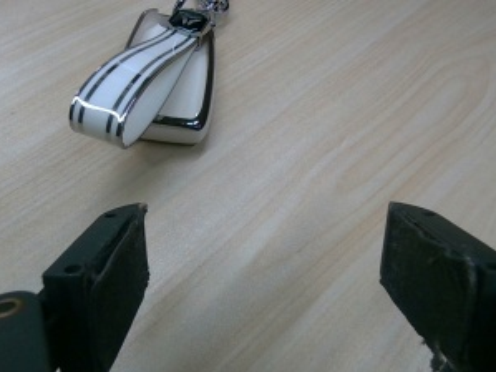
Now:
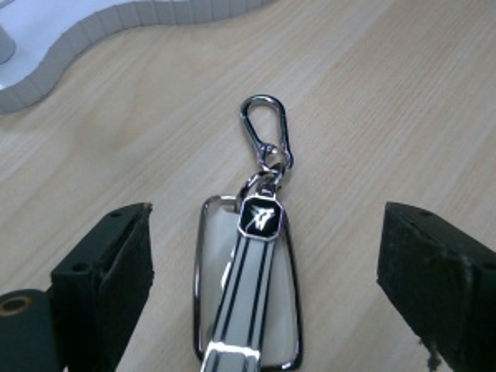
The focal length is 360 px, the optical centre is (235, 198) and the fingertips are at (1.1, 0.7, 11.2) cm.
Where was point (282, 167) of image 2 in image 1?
[216, 5]
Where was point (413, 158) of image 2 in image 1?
[334, 28]
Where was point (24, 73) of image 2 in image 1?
out of view
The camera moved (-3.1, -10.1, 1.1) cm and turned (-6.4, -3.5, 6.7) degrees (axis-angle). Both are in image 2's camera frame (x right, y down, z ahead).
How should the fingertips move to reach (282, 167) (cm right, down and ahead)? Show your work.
Match in image 1: (216, 5)
Lens distortion: small
Without the rotation = (216, 5) rotated by (6.4, 3.5, -6.7) degrees = (211, -47)
Shift in y = -47 - 167 = -214 px
Pixels from centre = -47 - 198 = -245 px
Depth = (focal length · move down - pixels from centre · move ahead) / shift = (360 · (-10.1) - (-245) · 1.1) / (-214) = (-3636 - (-269.5)) / (-214) = -3366.5 / (-214) = 15.7 cm
Right of the camera = (x - centre x) · depth / focal length = (282 - 235) · 15.7 / 360 = 2.0 cm
Down from the camera = (y - centre y) · depth / focal length = (167 - 198) · 15.7 / 360 = -1.4 cm
From the fingertips = (right, down, depth) - fingertips = (2.0, -1.4, 15.7) - (1.1, 0.7, 11.2) = (0.9, -2.1, 4.5) cm
Between the fingers? no
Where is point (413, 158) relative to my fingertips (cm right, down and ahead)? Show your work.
Match in image 1: (334, 28)
Lens distortion: small
Without the rotation = (334, 28) rotated by (6.4, 3.5, -6.7) degrees = (340, -41)
Shift in y = -41 - 158 = -199 px
Pixels from centre = -41 - 198 = -239 px
Depth = (focal length · move down - pixels from centre · move ahead) / shift = (360 · (-10.1) - (-239) · 1.1) / (-199) = (-3636 - (-262.9)) / (-199) = -3373.1 / (-199) = 17.0 cm
Right of the camera = (x - centre x) · depth / focal length = (413 - 235) · 17.0 / 360 = 8.4 cm
Down from the camera = (y - centre y) · depth / focal length = (158 - 198) · 17.0 / 360 = -1.9 cm
From the fingertips = (right, down, depth) - fingertips = (8.4, -1.9, 17.0) - (1.1, 0.7, 11.2) = (7.3, -2.6, 5.8) cm
Between the fingers? no
